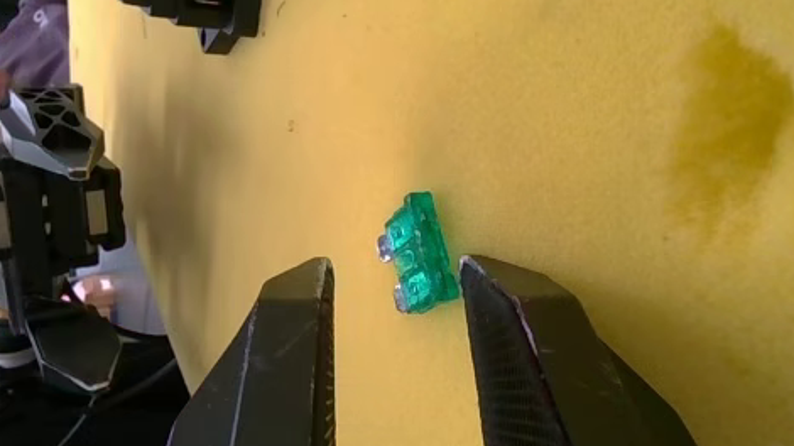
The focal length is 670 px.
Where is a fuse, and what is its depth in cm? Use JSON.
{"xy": [419, 252], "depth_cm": 10.9}
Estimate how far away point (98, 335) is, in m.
0.26
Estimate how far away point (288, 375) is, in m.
0.07
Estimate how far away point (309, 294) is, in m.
0.09
